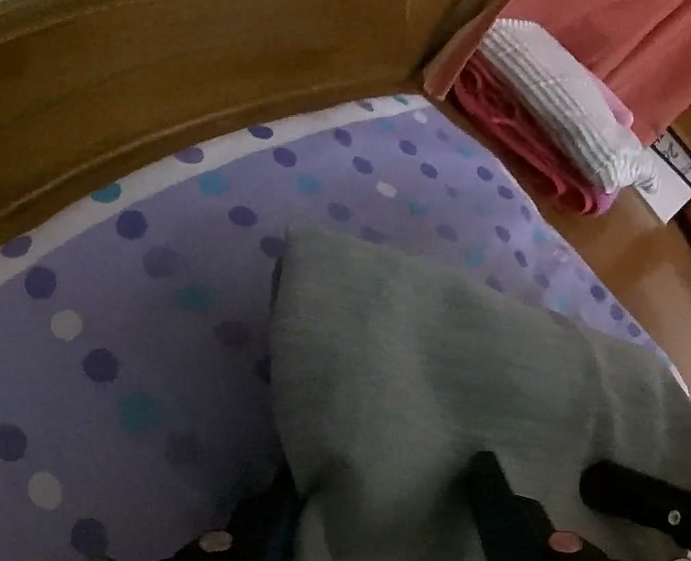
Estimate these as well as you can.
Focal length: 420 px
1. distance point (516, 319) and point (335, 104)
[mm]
About 182 mm.
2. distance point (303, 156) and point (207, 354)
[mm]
About 115 mm.
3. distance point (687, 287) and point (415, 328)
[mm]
About 503 mm.
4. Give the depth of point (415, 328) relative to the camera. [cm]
Roughly 13.5 cm from the viewpoint.
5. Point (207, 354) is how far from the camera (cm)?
13.5 cm from the camera.
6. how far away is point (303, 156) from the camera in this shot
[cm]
Roughly 20.7 cm.
